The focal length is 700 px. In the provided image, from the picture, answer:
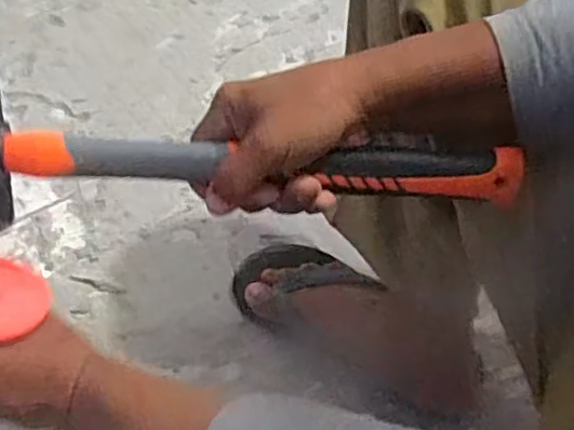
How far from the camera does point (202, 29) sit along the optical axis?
1.003 m

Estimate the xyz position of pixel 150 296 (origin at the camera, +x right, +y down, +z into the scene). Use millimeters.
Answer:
(-142, 85, 725)

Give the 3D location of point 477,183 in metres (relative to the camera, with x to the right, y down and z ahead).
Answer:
(0.117, -0.020, 0.439)

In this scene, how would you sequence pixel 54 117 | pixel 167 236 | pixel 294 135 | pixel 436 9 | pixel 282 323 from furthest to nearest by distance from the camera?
pixel 54 117 > pixel 167 236 > pixel 282 323 > pixel 436 9 > pixel 294 135

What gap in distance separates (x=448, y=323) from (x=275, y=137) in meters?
0.363

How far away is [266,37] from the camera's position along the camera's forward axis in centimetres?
101.4

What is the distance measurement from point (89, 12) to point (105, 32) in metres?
0.058

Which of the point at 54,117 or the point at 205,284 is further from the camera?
the point at 54,117

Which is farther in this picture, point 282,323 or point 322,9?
point 322,9

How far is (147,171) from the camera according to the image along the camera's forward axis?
17.28 inches

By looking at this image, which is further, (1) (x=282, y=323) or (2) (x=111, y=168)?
(1) (x=282, y=323)

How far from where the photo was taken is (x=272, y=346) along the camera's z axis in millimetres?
699

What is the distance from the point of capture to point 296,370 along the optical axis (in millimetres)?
689

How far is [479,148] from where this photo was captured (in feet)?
1.433

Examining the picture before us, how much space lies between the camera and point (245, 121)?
0.411 meters

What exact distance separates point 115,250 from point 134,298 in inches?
2.56

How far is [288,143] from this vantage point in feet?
1.341

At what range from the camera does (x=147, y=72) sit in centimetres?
94.0

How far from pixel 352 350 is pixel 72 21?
24.62 inches

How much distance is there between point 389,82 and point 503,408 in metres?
0.409

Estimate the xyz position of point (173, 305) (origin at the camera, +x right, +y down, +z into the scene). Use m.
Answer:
(-0.117, 0.093, 0.721)

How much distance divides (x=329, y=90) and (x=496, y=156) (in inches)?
4.47

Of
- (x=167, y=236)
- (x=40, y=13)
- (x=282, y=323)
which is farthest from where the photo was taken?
(x=40, y=13)
